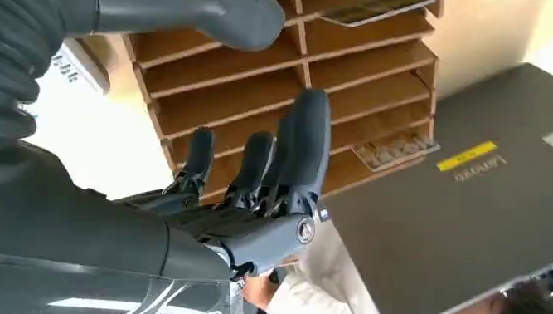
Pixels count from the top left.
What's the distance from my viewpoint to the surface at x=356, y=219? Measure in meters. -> Around 0.414m.
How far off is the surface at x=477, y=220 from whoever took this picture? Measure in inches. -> It's roughly 14.3in from the lens.
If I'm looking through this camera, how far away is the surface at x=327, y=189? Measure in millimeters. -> 292mm from the camera.
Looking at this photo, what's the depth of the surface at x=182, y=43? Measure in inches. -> About 8.6in from the camera.
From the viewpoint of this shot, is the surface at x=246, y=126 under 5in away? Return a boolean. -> false
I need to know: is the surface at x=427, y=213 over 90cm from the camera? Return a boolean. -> false
